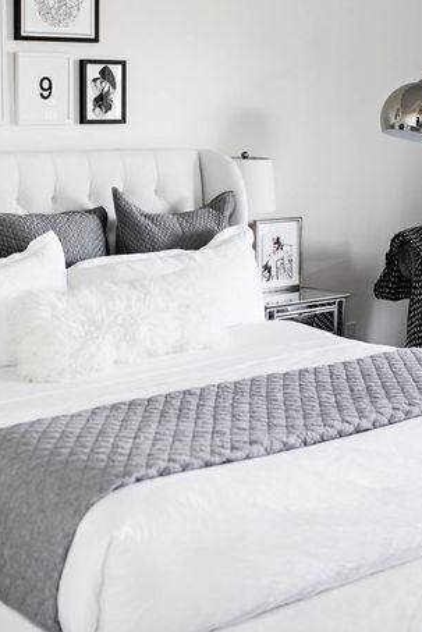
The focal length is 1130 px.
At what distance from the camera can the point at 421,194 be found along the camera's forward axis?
5.71 metres

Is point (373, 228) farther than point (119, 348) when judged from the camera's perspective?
Yes

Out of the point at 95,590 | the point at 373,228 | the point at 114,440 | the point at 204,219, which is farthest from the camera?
the point at 373,228

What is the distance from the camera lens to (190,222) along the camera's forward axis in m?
4.21

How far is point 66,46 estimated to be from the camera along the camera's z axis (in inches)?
168

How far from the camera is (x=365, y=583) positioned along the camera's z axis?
8.56ft

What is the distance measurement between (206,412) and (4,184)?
4.88 ft

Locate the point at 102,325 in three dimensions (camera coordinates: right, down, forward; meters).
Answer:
(-0.32, 0.03, 3.29)

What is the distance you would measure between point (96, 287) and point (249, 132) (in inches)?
66.6

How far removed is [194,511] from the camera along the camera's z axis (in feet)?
7.58

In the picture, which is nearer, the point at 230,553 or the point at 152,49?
the point at 230,553

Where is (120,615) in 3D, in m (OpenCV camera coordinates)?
(-0.17, 0.57, 2.20)

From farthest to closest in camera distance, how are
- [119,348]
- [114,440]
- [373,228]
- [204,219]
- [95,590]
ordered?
[373,228] > [204,219] > [119,348] > [114,440] > [95,590]

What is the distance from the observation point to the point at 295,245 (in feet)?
16.2

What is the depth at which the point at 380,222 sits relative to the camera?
18.1 ft

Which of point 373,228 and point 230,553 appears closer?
point 230,553

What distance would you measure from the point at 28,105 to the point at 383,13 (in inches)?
78.6

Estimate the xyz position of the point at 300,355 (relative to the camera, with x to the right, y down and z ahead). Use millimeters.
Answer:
(277, 122, 3565)

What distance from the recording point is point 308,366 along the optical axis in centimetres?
344

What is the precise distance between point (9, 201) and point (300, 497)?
1.95 metres

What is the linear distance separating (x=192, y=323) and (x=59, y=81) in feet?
4.15

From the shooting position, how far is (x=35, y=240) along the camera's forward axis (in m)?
3.72

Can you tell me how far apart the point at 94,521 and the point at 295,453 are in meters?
0.58
